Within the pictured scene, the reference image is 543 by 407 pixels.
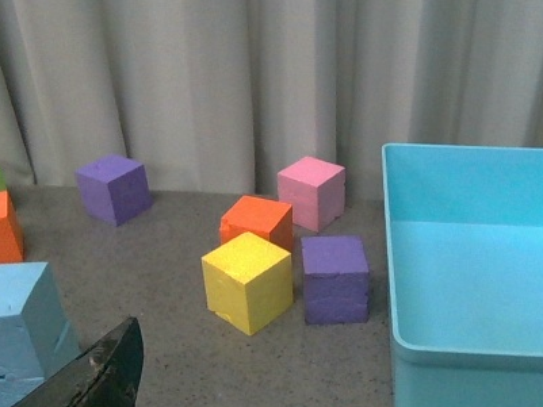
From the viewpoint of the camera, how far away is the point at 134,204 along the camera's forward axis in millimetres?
694

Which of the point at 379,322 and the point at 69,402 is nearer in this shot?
the point at 69,402

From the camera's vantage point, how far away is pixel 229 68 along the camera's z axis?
65.7 cm

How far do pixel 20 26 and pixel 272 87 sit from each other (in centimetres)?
29.8

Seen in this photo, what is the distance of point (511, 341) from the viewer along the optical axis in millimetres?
466

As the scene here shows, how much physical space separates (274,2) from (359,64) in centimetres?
13.1

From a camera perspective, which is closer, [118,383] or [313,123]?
[118,383]

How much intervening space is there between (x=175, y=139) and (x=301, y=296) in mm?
302

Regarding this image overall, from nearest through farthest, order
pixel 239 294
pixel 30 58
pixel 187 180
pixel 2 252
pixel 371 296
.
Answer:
1. pixel 239 294
2. pixel 371 296
3. pixel 2 252
4. pixel 30 58
5. pixel 187 180

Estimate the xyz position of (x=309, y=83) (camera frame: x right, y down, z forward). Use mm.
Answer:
(47, -146, 653)

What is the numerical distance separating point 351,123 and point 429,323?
12.34 inches

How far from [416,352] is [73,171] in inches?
22.19

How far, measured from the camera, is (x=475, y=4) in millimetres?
634

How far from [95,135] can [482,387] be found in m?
0.56

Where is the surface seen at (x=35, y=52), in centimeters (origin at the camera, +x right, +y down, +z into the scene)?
(-27.6, -17.8, 65.3)

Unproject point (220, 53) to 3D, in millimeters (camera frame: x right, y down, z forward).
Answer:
(-60, -178, 646)

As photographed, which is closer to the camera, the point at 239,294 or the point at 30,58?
the point at 239,294

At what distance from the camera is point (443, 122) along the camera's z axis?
2.306 ft

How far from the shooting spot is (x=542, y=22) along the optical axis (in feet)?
1.90

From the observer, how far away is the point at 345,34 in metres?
0.66

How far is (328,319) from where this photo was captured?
49.7 centimetres

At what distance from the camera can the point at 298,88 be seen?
0.66 m

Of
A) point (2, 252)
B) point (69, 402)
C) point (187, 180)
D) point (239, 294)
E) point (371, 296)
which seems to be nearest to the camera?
point (69, 402)
